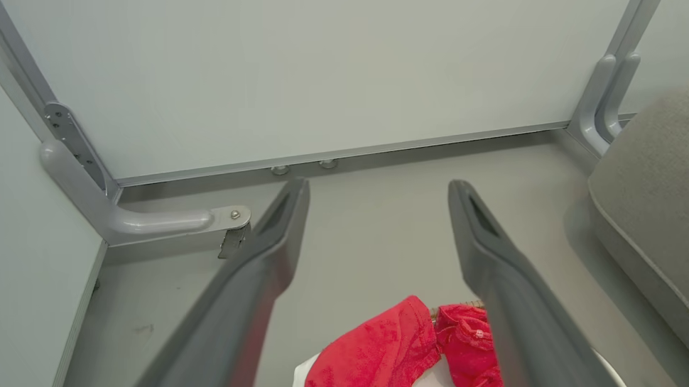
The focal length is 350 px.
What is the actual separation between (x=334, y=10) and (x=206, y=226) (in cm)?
38.1

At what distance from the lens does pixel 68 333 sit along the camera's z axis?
0.431 meters

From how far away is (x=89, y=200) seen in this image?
0.477 meters

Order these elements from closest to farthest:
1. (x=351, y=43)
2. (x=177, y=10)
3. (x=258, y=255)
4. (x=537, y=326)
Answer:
1. (x=537, y=326)
2. (x=258, y=255)
3. (x=177, y=10)
4. (x=351, y=43)

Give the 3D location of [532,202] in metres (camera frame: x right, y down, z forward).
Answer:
(0.380, 0.019, 0.673)

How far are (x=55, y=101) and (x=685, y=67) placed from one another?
121.0 cm

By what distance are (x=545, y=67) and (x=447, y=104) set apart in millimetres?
202

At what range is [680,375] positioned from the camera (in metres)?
0.447

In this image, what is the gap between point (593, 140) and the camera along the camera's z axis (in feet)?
2.287

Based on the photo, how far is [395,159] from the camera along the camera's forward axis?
77.3cm

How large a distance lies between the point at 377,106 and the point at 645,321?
55.2cm

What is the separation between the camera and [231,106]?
0.561 meters

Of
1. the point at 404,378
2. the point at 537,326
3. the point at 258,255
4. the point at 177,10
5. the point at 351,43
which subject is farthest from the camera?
the point at 351,43

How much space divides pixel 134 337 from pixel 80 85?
0.368 m

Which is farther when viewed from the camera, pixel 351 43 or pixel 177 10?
pixel 351 43

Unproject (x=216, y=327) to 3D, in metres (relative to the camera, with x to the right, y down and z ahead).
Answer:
(-0.024, 0.025, 0.067)

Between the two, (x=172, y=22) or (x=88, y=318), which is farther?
(x=88, y=318)

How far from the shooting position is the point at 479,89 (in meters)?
0.626

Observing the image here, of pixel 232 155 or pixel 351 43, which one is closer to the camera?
pixel 351 43

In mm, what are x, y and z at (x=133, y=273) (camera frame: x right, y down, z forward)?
(-344, 130, 589)

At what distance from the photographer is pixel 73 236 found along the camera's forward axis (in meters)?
0.463

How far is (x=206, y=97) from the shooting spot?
543 millimetres

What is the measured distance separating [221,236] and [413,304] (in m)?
0.403
